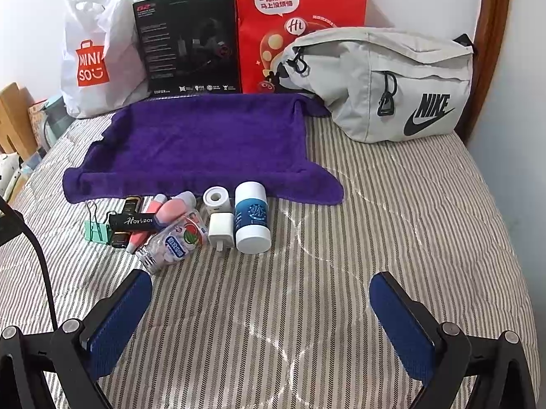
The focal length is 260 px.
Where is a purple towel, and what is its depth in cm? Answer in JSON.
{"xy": [194, 143], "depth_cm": 39.1}
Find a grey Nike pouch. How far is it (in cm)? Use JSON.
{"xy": [386, 83], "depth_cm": 30.4}
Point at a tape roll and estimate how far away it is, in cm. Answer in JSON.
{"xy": [215, 198], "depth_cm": 29.1}
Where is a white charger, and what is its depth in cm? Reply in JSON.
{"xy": [220, 231], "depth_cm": 25.8}
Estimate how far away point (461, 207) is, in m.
0.295
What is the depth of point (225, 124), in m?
0.422
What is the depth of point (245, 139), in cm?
38.9
